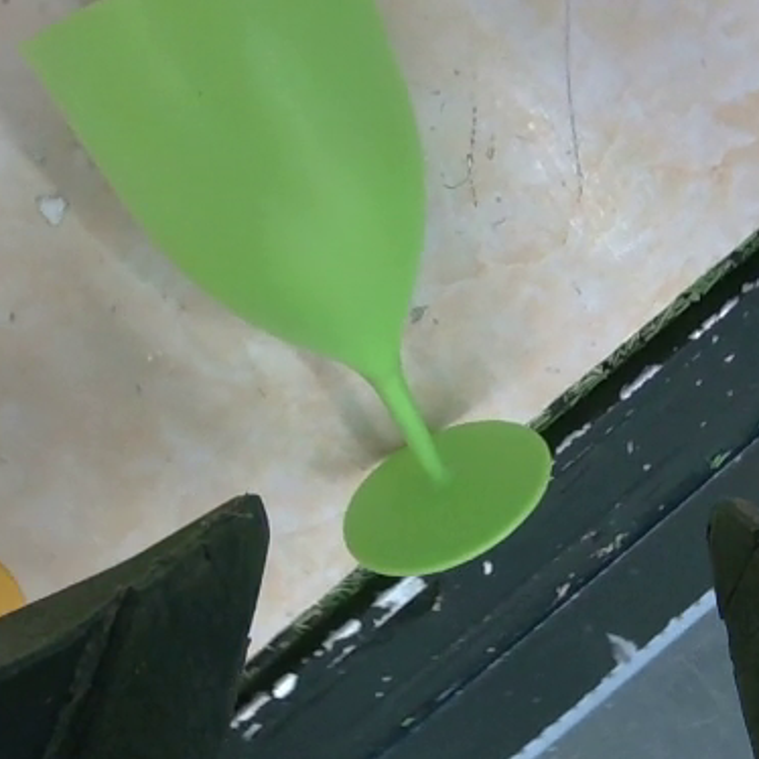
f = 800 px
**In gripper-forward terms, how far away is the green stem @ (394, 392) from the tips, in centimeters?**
8.0

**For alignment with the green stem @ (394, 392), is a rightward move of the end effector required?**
no

